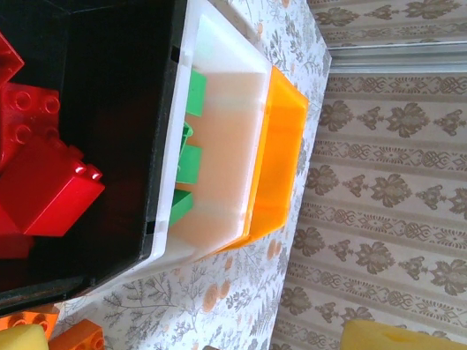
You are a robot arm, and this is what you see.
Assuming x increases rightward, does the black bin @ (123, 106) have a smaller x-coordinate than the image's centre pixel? yes
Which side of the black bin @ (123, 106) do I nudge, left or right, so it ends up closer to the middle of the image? left
